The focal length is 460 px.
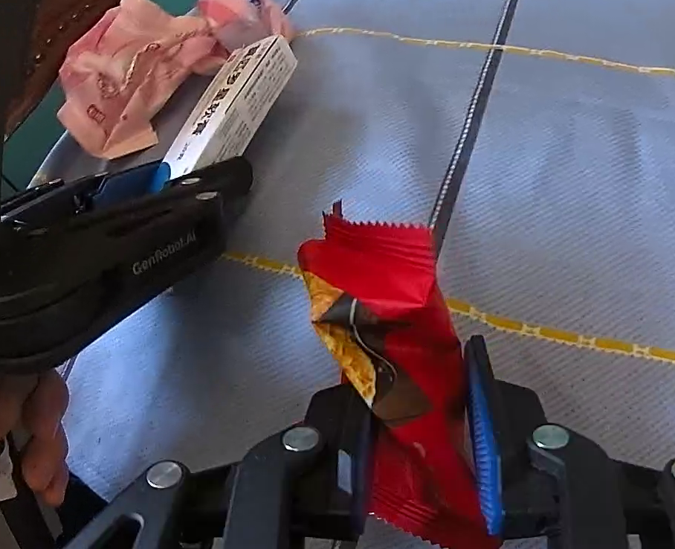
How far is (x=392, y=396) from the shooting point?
9.4 centimetres

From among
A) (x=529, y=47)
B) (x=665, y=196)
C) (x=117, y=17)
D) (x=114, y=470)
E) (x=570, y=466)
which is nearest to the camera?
(x=570, y=466)

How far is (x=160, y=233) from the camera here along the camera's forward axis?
118 millimetres

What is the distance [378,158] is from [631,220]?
115 millimetres

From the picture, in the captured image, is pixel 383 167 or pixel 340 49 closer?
pixel 383 167

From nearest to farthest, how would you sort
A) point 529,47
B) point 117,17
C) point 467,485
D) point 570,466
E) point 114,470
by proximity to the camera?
1. point 570,466
2. point 467,485
3. point 114,470
4. point 529,47
5. point 117,17

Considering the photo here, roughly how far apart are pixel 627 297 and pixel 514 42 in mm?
159

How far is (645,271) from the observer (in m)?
0.143

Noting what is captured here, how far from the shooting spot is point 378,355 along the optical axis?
0.311 ft

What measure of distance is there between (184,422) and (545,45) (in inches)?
10.17

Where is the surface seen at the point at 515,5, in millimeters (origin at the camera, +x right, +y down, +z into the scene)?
(105, -168, 233)

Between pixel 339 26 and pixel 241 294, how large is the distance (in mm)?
188

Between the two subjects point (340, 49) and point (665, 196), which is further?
point (340, 49)

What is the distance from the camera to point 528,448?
0.073 metres

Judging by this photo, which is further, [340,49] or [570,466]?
[340,49]

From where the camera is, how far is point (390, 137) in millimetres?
208

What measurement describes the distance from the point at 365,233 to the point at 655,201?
129 millimetres

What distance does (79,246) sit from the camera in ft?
0.318

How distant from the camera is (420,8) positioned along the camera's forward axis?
255mm

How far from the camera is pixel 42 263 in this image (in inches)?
3.49

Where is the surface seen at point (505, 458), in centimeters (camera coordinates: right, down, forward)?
(2.8, 3.3, 7.3)

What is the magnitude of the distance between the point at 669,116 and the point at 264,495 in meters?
0.226

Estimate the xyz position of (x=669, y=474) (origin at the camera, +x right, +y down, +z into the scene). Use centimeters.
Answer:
(5.3, 3.6, 5.7)
